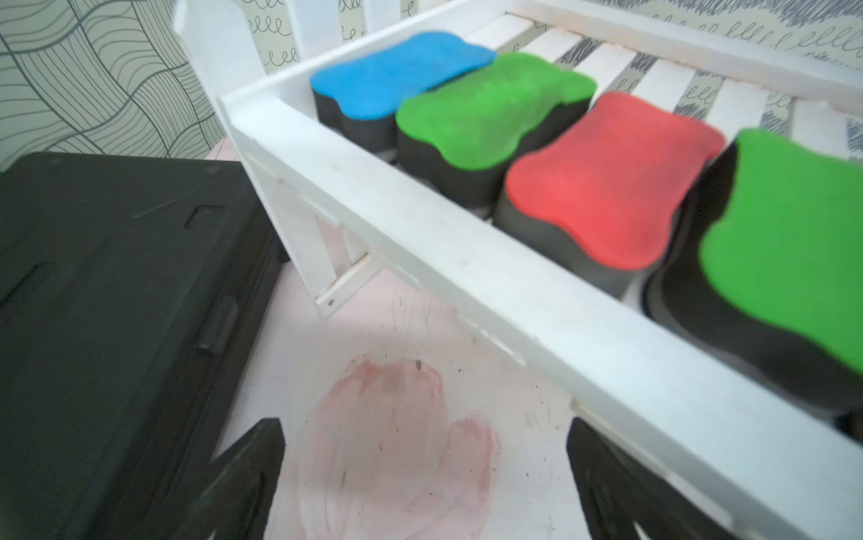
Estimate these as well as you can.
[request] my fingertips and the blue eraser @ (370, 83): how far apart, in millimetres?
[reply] ~114 mm
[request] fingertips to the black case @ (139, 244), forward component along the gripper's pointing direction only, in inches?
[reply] ~3.8 in
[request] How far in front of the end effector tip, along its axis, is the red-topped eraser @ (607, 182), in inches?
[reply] ~0.7 in
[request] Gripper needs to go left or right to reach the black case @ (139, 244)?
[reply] left
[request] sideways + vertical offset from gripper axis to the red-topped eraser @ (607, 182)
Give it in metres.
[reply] right 0.048 m / up 0.070 m
